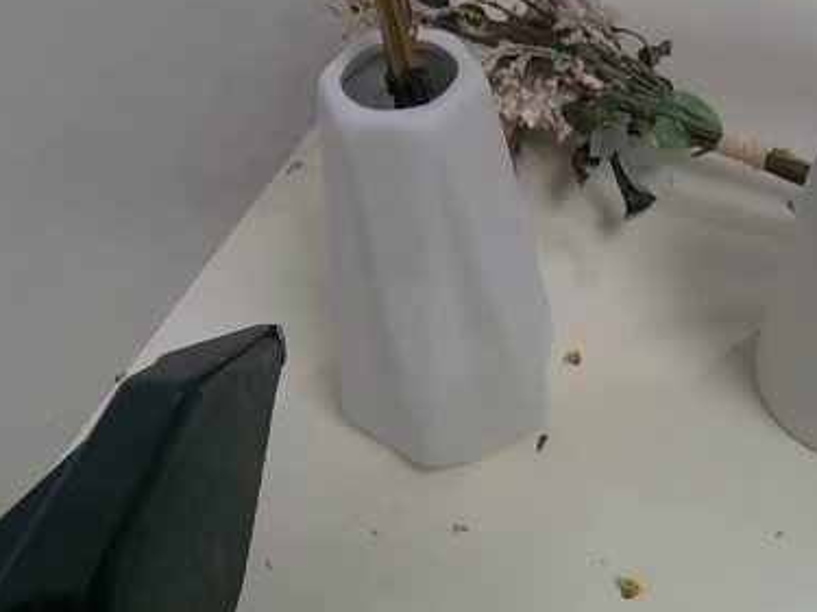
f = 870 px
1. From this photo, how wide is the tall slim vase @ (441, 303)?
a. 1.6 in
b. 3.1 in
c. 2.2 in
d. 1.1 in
c.
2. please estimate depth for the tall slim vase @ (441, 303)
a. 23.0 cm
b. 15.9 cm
a.
